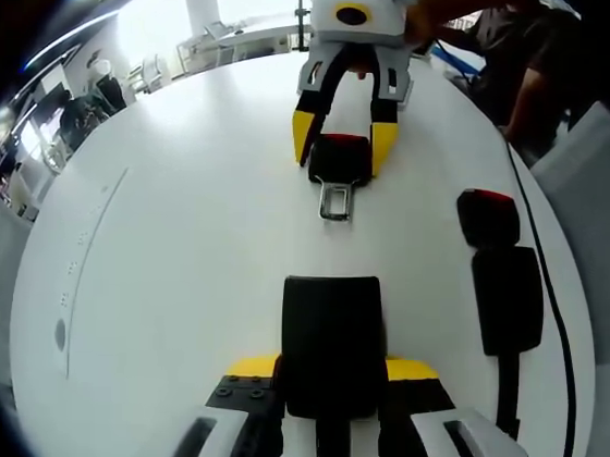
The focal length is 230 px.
Can you tell how far the spot at pixel (468, 114) is from the camera? A rough figure will do. Answer: Approximately 10 inches.
need distance the spot at pixel (231, 227) to the spot at pixel (321, 234)
A rough figure will do. Answer: Approximately 3 inches.
distance camera the spot at pixel (134, 236)
A rough figure will do. Answer: Approximately 7 inches.
Looking at this photo, what's the depth of the spot at pixel (328, 190)? A rough figure will do. Answer: Approximately 7 inches.
What distance is there between the spot at pixel (405, 109) and the spot at pixel (468, 114)? A rough figure will do. Answer: Approximately 5 inches.
